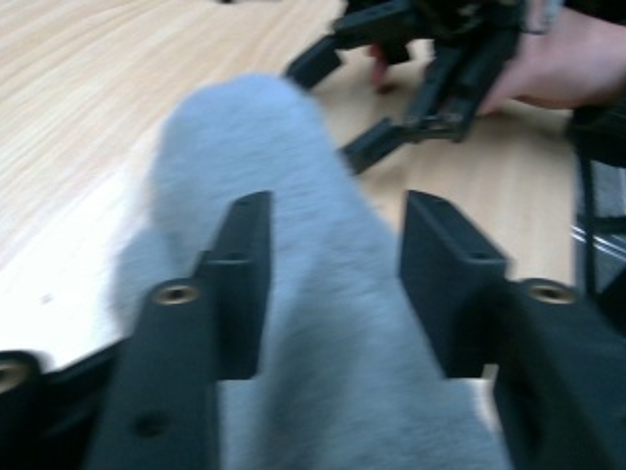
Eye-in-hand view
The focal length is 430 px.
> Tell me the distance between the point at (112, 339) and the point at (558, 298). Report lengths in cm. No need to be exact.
16 cm
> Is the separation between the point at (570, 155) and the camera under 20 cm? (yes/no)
No
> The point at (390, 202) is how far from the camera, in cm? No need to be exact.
25 cm
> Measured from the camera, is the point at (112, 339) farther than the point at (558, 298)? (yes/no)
Yes
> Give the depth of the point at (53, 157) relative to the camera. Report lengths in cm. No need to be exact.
22 cm
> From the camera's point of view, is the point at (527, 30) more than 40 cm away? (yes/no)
No
